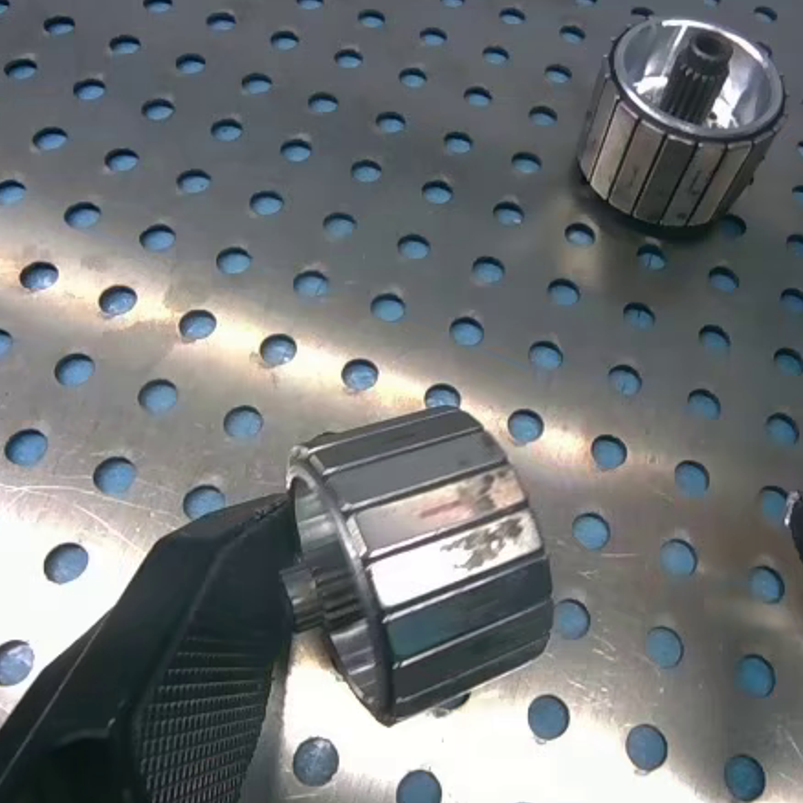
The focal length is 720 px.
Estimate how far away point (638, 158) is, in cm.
13.8
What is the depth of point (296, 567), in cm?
9.3
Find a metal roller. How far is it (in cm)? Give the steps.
Location: (686, 99)
Opposite edges: (599, 83), (758, 162)
Span in the image = √((758 − 599)² + (162 − 83)²) = 178 px
Real span ≈ 3.4 cm
Depth = focal length × real span ÷ span in the image = 720 × 3.4 ÷ 178 = 13.8 cm
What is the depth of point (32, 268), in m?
0.13
